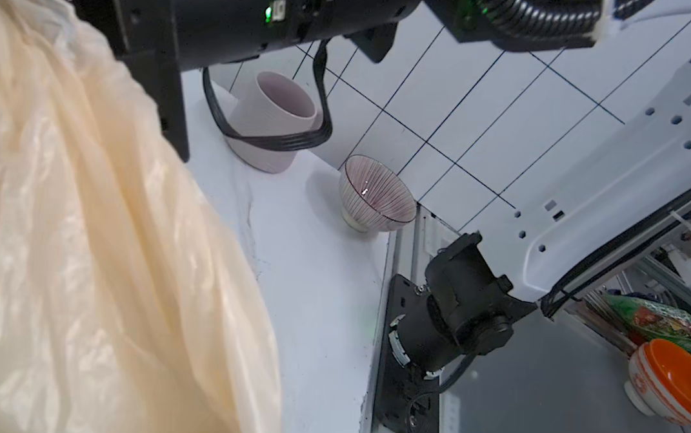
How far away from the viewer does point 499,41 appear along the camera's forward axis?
172mm

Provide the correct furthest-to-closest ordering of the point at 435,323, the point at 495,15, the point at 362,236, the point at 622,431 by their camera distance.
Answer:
the point at 622,431 → the point at 362,236 → the point at 435,323 → the point at 495,15

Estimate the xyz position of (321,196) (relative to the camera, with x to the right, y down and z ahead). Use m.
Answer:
(-0.036, -0.026, 0.603)

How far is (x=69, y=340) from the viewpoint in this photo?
0.195 ft

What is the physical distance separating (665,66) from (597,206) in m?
0.344

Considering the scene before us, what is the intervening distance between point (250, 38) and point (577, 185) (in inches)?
12.50

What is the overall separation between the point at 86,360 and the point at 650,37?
0.694 metres

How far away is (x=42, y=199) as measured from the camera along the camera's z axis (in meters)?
0.061

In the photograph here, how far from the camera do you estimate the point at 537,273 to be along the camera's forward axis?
0.394 meters

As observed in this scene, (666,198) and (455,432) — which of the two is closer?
(666,198)

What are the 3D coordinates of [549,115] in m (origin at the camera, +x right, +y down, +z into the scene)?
(0.266, -0.128, 0.657)

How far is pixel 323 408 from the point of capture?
39.2 centimetres

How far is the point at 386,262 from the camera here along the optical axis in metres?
0.596

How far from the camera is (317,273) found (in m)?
0.500

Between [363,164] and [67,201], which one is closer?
[67,201]

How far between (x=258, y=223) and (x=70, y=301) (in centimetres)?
43.4

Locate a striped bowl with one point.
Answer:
(374,194)

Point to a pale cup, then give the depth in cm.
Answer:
(273,113), 51.0 cm

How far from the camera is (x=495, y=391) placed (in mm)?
557
